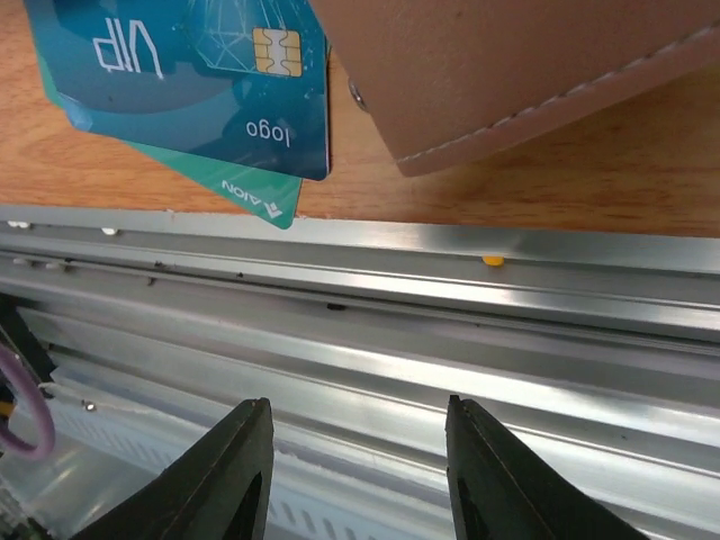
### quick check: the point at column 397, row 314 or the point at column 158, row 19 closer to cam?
The point at column 158, row 19.

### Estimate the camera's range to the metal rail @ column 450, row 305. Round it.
Around 13 cm.

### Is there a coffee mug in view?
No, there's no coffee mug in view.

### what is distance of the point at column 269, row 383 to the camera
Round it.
Around 16 cm.

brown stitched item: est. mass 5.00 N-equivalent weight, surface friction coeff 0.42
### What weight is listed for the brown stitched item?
The brown stitched item's listed weight is 5.00 N.

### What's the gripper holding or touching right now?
Nothing, the jaws are empty.

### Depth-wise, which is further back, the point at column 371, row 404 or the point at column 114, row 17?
The point at column 371, row 404.

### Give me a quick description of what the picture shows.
Two overlapping cards and a brown stitched leather-like item sit on a wood-grain surface above ridged silver metal rails, with open black gripper jaws at the bottom.

